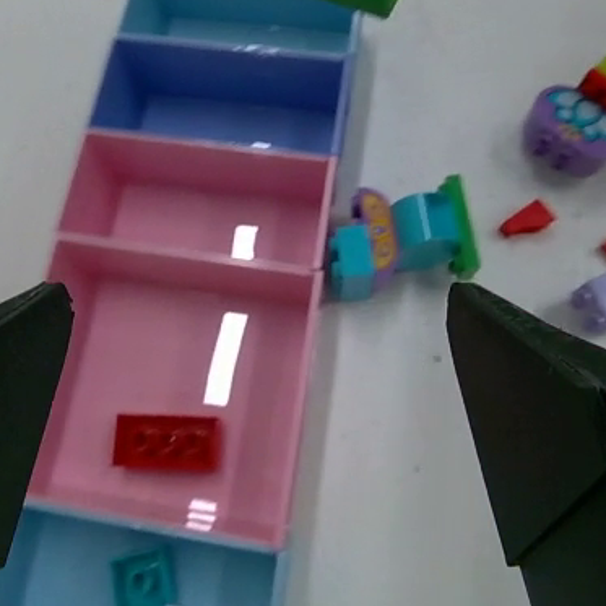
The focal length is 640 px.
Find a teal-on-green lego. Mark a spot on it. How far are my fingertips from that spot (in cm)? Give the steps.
Where the fingertips would meet: at (252, 297), depth: about 14.9 cm
Teal-on-green lego: at (415, 234), depth: about 39.1 cm
Forward = object depth - fingertip depth = 39.1 - 14.9 = 24.2 cm
Right of the fingertips: about 9.0 cm
Down from the fingertips: about -1.2 cm
Distance = sqrt(forward^2 + right^2 + down^2) = sqrt(24.2^2 + 9.0^2 + (-1.2)^2) = 25.8 cm
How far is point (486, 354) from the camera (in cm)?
12.3
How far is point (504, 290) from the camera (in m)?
0.43
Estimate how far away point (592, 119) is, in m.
0.42
